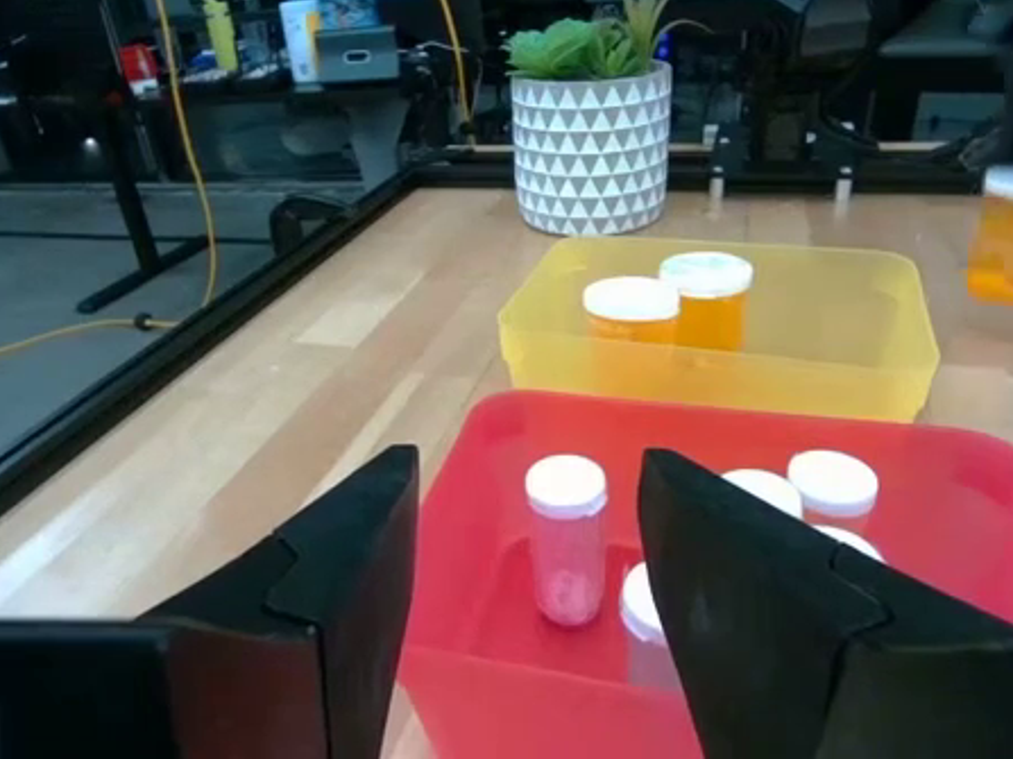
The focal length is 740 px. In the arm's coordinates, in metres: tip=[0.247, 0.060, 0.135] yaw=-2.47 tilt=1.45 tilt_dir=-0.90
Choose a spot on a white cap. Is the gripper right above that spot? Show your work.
White cap: pixel (563, 476)
Going straight down, the gripper lands: below the image
Gap right in the image ~ 0.017 m
Gap up in the image ~ 0.113 m
Image right, in the arm's axes = (cos(yaw), sin(yaw)) = (cos(-2.47), sin(-2.47)) = (-0.783, -0.622)
Image up, in the arm's axes = (-sin(yaw), cos(yaw)) = (0.622, -0.783)
Move = gap right * image right + gap up * image up = 0.017 * (-0.783, -0.622) + 0.113 * (0.622, -0.783) = (0.057, -0.099) m
Goal = tip + move = (0.247, 0.060) + (0.057, -0.099) = (0.304, -0.039) m
Length of the move = sqrt(0.057**2 + (-0.099)**2) = 0.114 m
Lined up (within 0.02 m)? 0.114 >= 0.02, so no
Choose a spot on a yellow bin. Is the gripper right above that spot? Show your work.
Yellow bin: pixel (810, 320)
Going straight down, the gripper lands: below the image
Gap right in the image ~ 0.170 m
Gap up in the image ~ 0.275 m
Image right, in the arm's axes = (cos(yaw), sin(yaw)) = (cos(-2.47), sin(-2.47)) = (-0.783, -0.622)
Image up, in the arm's axes = (-sin(yaw), cos(yaw)) = (0.622, -0.783)
Move = gap right * image right + gap up * image up = 0.170 * (-0.783, -0.622) + 0.275 * (0.622, -0.783) = (0.038, -0.321) m
Goal = tip + move = (0.247, 0.060) + (0.038, -0.321) = (0.285, -0.261) m
Length of the move = sqrt(0.038**2 + (-0.321)**2) = 0.323 m
Lined up (within 0.02 m)? 0.323 >= 0.02, so no
